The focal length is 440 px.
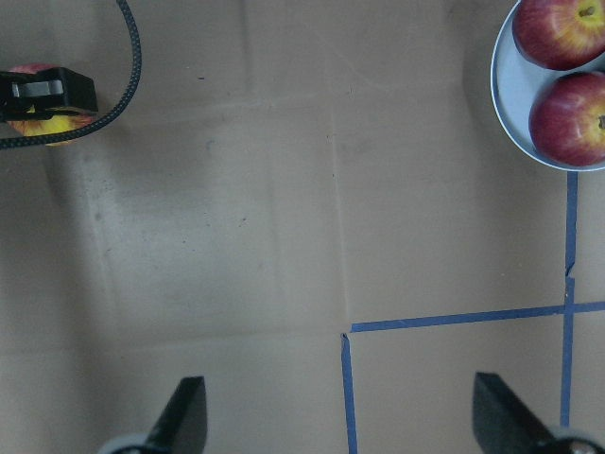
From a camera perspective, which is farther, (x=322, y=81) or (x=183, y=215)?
(x=183, y=215)

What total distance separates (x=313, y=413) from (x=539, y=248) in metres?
0.30

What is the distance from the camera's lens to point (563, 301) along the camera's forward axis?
0.46 metres

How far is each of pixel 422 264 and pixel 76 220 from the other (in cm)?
35.7

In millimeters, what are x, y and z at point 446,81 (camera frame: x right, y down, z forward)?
(135, -139, 414)

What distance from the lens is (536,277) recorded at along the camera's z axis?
45.5 centimetres

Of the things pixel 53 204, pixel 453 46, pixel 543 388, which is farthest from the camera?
pixel 543 388

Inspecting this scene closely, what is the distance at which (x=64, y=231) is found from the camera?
1.477 ft

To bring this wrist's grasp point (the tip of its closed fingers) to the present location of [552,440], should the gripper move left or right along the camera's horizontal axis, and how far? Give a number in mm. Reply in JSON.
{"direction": "right", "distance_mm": 50}

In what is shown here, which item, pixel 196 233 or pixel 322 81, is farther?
pixel 196 233

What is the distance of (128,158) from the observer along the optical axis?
434mm

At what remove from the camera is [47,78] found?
331 millimetres

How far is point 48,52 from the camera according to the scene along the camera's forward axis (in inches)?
16.30

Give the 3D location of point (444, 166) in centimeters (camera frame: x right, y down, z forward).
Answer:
(13.9, -6.1, 43.2)

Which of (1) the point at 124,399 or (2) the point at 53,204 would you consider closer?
(2) the point at 53,204

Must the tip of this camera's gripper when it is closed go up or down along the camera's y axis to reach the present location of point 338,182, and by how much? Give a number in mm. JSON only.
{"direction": "up", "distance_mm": 104}

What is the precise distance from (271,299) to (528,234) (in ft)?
0.89

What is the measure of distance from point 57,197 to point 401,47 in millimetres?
368

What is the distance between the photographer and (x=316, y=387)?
1.589ft

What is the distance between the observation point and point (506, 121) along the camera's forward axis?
0.41 metres

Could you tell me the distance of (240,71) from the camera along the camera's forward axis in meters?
0.41

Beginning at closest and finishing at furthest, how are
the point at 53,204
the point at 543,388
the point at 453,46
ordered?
1. the point at 453,46
2. the point at 53,204
3. the point at 543,388

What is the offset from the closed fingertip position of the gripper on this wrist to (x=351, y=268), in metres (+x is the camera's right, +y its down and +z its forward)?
(0.037, -0.017, 0.294)

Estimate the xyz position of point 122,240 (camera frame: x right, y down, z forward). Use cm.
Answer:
(-18.7, 1.3, 45.2)

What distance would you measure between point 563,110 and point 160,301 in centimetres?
41.8

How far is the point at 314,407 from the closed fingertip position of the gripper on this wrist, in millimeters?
359

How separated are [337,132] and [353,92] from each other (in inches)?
1.60
